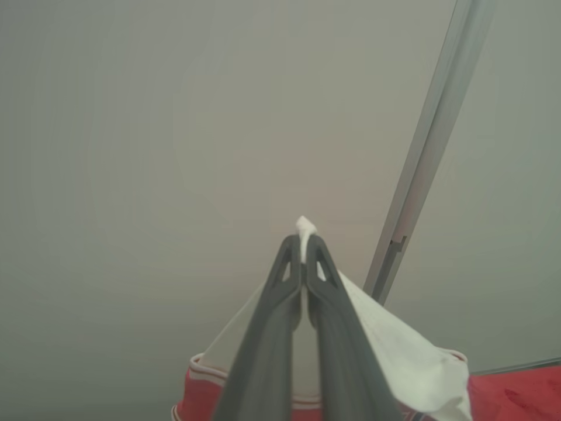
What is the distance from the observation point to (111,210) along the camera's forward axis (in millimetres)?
377

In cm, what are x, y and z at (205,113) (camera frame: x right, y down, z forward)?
(-8.5, -11.1, 34.2)

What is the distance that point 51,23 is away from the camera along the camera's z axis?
0.29 metres

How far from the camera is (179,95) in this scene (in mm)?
331

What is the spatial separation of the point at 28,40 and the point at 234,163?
230mm

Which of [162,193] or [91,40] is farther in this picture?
[162,193]

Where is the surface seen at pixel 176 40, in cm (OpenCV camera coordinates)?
(-10.7, -17.6, 31.0)

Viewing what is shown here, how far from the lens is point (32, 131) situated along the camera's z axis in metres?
0.33

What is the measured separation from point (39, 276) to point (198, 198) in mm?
239

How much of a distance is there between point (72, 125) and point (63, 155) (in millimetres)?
38

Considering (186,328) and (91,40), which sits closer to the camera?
(91,40)

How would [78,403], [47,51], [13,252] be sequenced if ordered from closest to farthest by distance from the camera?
[47,51] < [13,252] < [78,403]

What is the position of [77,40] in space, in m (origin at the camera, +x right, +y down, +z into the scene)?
(-0.200, -0.169, 0.299)

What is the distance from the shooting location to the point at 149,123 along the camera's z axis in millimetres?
339

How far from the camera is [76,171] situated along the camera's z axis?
0.35 m

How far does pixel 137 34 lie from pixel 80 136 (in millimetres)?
127

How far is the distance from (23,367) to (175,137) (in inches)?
16.51

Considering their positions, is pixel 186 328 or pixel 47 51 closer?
pixel 47 51

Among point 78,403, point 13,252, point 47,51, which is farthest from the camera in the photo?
point 78,403

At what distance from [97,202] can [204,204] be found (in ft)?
0.42

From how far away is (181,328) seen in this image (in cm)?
46.7

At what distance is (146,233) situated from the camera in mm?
395

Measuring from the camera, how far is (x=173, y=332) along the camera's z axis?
0.47 meters
